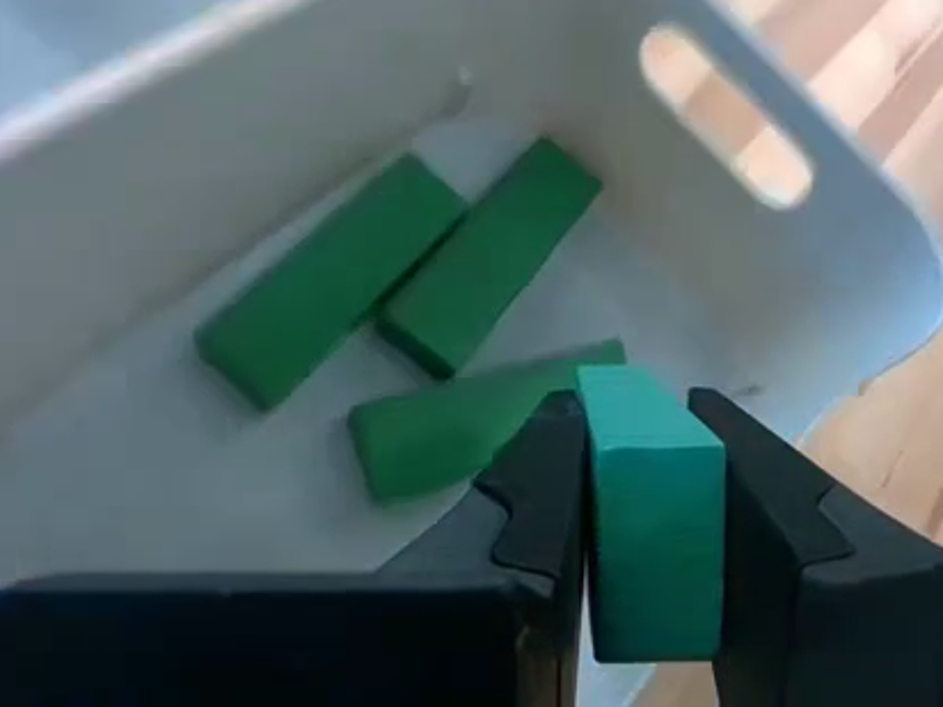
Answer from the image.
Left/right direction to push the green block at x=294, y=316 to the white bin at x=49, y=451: left.
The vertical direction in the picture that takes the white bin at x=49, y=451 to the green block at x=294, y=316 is up.
